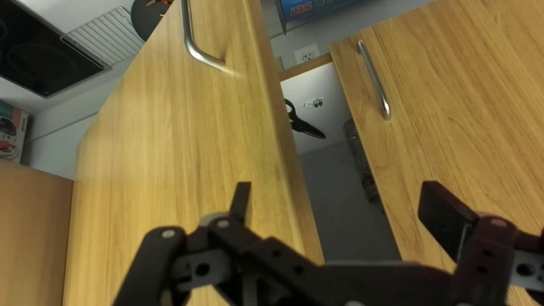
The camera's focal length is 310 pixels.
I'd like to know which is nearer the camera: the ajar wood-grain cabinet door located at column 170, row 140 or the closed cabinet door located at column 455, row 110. the ajar wood-grain cabinet door
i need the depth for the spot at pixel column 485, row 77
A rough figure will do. 34 centimeters
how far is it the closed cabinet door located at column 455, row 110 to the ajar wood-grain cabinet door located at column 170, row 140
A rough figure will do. 30 centimeters
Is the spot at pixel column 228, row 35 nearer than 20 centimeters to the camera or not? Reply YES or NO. NO
